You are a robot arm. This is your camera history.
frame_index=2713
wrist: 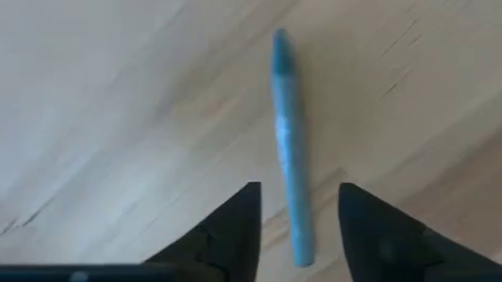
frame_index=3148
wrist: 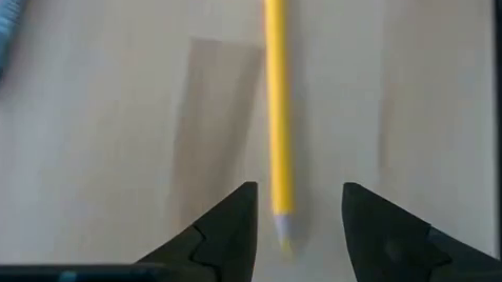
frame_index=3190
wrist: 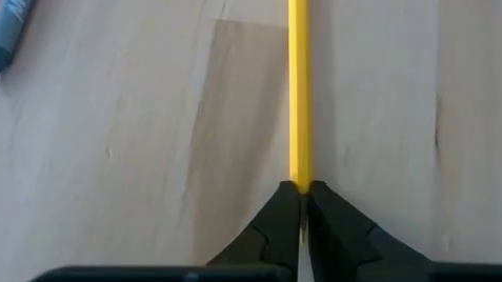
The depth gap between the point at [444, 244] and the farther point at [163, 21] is 2.5 cm.
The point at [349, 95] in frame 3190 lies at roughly 11.4 cm from the camera.
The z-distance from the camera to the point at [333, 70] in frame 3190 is 11.7 cm.
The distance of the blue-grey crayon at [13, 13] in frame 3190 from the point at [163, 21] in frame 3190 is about 5.4 cm.
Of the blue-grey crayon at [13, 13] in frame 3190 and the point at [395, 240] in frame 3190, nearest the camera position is the point at [395, 240] in frame 3190.
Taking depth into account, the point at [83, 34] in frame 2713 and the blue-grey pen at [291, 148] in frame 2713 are 8.3 cm apart.
